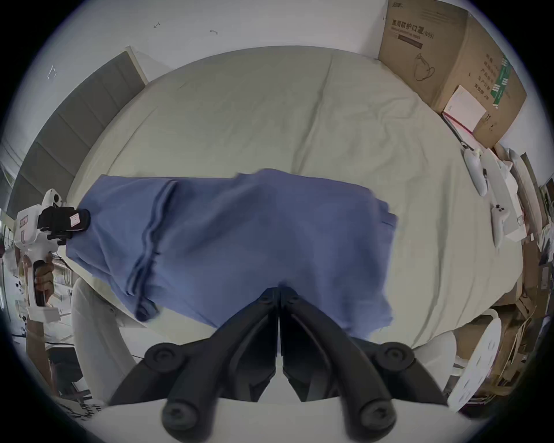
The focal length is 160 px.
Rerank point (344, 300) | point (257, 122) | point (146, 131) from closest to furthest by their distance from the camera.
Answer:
point (344, 300)
point (257, 122)
point (146, 131)

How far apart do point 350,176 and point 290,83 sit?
11.78 inches

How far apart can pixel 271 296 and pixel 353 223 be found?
0.119m

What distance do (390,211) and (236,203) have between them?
0.637ft

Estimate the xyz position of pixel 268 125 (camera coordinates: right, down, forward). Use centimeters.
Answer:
(-1.4, -15.9, 24.0)

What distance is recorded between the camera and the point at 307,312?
0.236ft

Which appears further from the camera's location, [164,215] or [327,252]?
[164,215]

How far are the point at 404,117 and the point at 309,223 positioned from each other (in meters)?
0.363

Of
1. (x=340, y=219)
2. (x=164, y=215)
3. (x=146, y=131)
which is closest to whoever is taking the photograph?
(x=340, y=219)

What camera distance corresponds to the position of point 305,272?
6.22 inches

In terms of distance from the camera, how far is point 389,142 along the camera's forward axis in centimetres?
21.8

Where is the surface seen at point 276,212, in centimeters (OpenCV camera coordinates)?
(0.0, -1.0, 18.1)

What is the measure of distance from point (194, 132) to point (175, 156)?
0.062m

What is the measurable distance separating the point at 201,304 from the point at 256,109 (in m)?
0.326

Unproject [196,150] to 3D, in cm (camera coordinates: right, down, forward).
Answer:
(-13.2, -11.9, 23.4)

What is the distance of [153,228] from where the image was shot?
0.180 metres

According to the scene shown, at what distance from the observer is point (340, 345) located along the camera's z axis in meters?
0.048

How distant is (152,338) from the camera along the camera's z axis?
0.483 ft

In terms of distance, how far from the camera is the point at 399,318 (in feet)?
0.434

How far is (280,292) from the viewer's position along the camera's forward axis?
0.095m

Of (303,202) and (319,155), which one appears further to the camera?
(319,155)

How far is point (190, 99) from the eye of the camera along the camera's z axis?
1.042ft

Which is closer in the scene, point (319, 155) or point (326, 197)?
point (326, 197)
